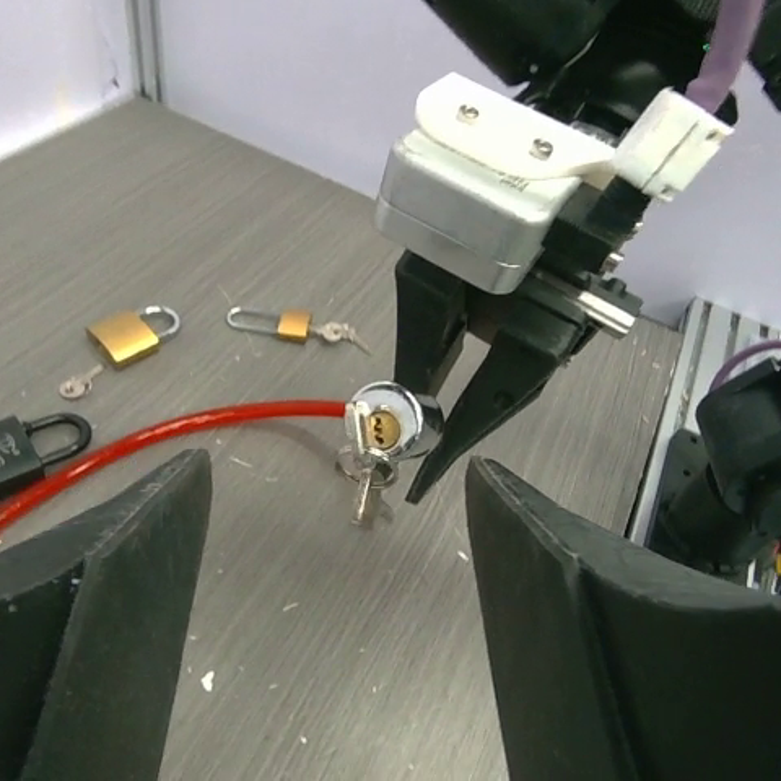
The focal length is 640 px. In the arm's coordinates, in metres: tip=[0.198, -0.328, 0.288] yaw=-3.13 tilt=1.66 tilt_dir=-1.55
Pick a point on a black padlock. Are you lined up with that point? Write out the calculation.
Black padlock: at (13, 454)
Where the gripper would land if it went straight down: (277, 776)
Offset right in the picture ≈ -0.188 m
Offset up in the picture ≈ 0.171 m
Picture right, in the arm's axes = (cos(yaw), sin(yaw)) = (cos(-3.13), sin(-3.13)) = (-1.000, -0.012)
Picture up, in the arm's axes = (-sin(yaw), cos(yaw)) = (0.012, -1.000)
Move = offset right × picture right + offset up × picture up = -0.188 × (-1.000, -0.012) + 0.171 × (0.012, -1.000) = (0.190, -0.169) m
Target = tip + move = (0.198, -0.328) + (0.190, -0.169) = (0.388, -0.497) m
Distance to move = √(0.190² + (-0.169)²) = 0.254 m
Lined up (within 0.02 m)? 0.254 ≥ 0.02, so no
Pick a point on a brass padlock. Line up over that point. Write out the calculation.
Brass padlock: at (130, 337)
Where the gripper would land if it went straight down: (277, 776)
Offset right in the picture ≈ -0.142 m
Offset up in the picture ≈ 0.298 m
Picture right, in the arm's axes = (cos(yaw), sin(yaw)) = (cos(-3.13), sin(-3.13)) = (-1.000, -0.012)
Picture up, in the arm's axes = (-sin(yaw), cos(yaw)) = (0.012, -1.000)
Move = offset right × picture right + offset up × picture up = -0.142 × (-1.000, -0.012) + 0.298 × (0.012, -1.000) = (0.146, -0.296) m
Target = tip + move = (0.198, -0.328) + (0.146, -0.296) = (0.344, -0.624) m
Distance to move = √(0.146² + (-0.296)²) = 0.330 m
Already lined up (within 0.02 m)? 0.330 ≥ 0.02, so no
